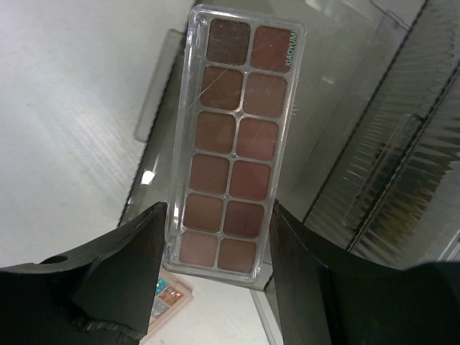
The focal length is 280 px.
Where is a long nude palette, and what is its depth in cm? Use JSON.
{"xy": [243, 57], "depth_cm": 12.2}
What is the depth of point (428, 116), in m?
0.140
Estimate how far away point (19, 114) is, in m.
0.199
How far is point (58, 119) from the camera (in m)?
0.205
